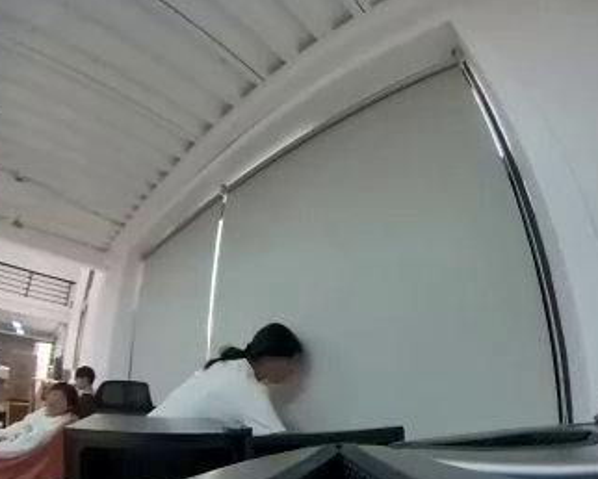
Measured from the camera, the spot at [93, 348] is 3.00 m away.
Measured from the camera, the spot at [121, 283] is 2.93 m away.
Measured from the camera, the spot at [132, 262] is 3.11 m away.
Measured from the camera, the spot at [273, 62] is 1.66 m away.
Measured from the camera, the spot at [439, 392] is 0.73 m away.
